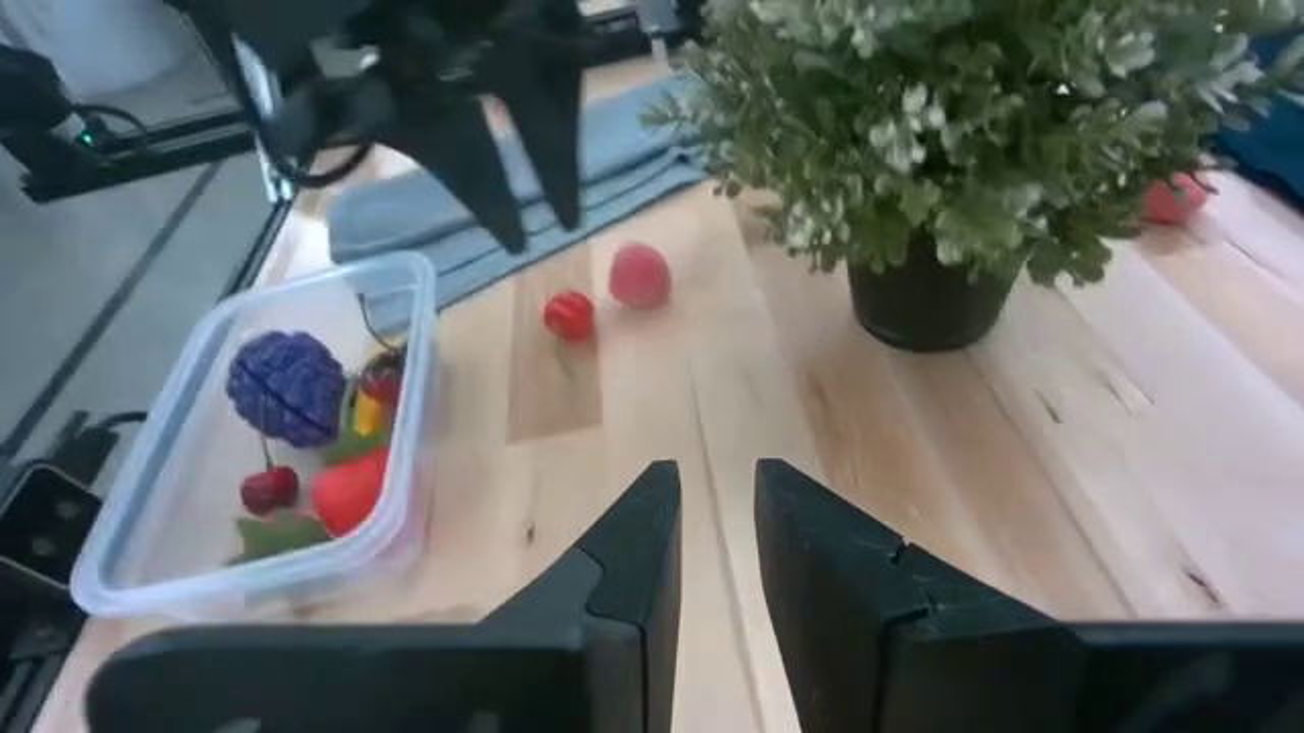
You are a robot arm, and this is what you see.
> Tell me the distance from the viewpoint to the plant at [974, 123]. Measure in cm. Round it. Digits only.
17
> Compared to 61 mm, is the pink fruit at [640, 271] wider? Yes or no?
No.
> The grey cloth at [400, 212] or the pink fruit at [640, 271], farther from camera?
grey cloth
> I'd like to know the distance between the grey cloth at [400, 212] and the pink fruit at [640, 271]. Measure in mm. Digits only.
203
